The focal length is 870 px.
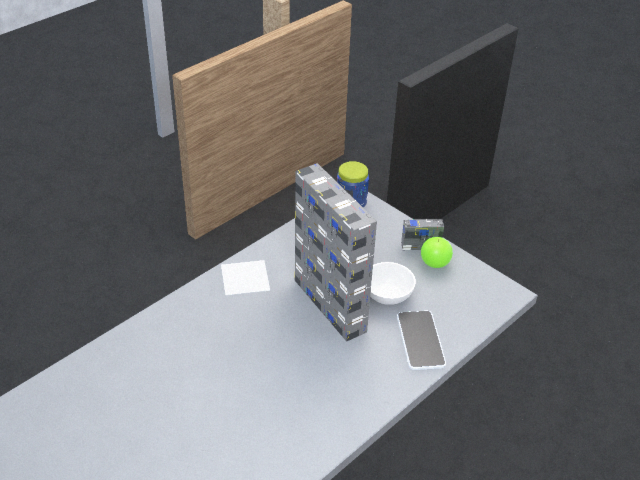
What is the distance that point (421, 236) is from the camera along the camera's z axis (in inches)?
78.98

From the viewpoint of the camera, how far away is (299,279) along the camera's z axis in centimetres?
191.9

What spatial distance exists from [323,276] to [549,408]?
1.308 metres

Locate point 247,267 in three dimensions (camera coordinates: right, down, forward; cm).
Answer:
(-16.4, 6.2, 197.2)

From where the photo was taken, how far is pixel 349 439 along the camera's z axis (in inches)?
64.06

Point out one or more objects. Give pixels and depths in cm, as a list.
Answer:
- jar [354, 180]: 207.3 cm
- phone [421, 340]: 180.9 cm

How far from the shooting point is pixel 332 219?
167.3cm

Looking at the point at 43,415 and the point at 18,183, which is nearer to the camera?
the point at 43,415

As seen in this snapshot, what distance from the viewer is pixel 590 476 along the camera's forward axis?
2.596m

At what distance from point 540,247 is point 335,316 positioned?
176.6cm

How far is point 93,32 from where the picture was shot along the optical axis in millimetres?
4581

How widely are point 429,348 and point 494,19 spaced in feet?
11.234

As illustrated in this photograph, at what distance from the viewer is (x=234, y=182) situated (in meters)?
3.353

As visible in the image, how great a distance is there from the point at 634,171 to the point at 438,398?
62.76 inches

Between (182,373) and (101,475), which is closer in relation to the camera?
(101,475)

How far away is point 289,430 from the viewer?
5.378ft

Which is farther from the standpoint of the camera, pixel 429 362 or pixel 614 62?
pixel 614 62

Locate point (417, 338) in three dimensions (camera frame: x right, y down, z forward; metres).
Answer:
(0.203, 0.205, 1.813)
